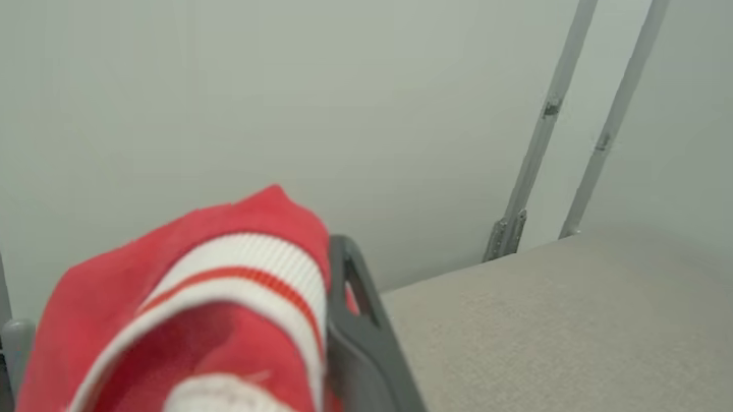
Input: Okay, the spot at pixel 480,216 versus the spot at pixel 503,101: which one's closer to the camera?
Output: The spot at pixel 503,101, by the look of it.
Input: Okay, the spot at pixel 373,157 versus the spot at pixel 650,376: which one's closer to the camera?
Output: The spot at pixel 650,376, by the look of it.
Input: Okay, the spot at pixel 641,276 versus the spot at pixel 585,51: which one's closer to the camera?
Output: The spot at pixel 641,276, by the look of it.
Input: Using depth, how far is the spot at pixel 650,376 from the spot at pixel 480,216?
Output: approx 726mm
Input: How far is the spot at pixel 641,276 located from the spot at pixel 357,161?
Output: They're about 452mm apart.
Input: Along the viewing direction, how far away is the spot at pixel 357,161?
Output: Somewhere near 860mm.
